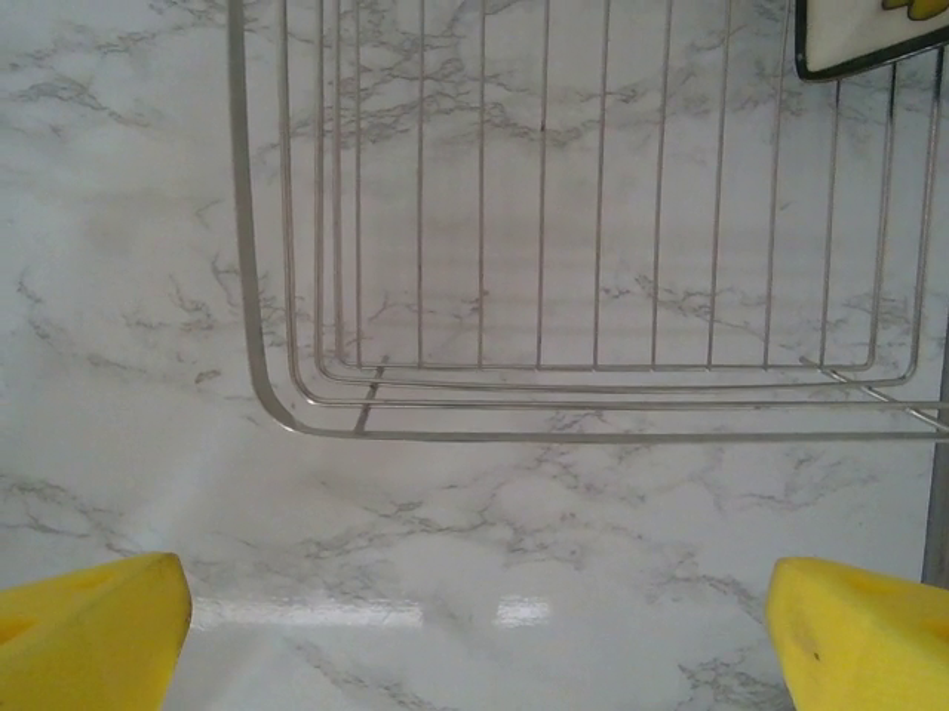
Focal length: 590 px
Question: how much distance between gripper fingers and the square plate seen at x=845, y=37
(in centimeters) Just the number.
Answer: 30.2

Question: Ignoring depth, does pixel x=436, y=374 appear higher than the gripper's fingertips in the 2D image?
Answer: yes

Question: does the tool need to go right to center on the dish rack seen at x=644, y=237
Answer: yes

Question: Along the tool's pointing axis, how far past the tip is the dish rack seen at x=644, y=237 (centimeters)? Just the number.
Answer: 24.9

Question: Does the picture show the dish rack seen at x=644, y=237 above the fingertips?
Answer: yes

